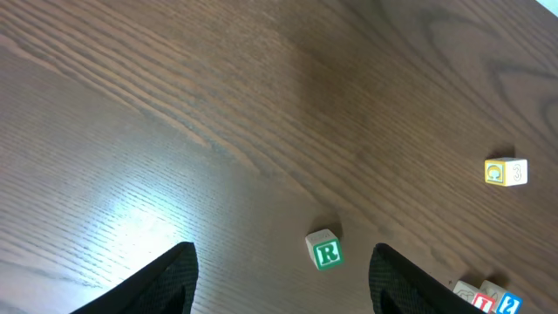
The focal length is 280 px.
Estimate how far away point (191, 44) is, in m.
0.29
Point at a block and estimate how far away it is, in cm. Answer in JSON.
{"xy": [323, 241], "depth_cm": 30.5}
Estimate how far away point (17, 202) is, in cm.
27.9
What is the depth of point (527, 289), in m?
0.39
